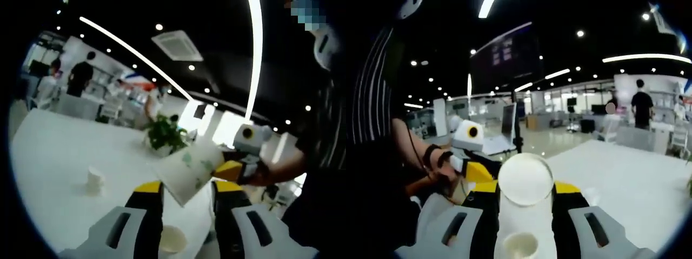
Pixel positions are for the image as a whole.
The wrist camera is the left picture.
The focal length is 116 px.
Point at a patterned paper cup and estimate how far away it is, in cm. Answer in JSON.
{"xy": [189, 168], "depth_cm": 12.9}
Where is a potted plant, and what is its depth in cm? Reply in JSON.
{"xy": [165, 135], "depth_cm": 78.9}
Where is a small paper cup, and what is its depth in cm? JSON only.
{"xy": [94, 179], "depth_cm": 23.9}
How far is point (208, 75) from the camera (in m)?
3.349
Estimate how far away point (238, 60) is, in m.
2.045
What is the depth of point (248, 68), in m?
2.130
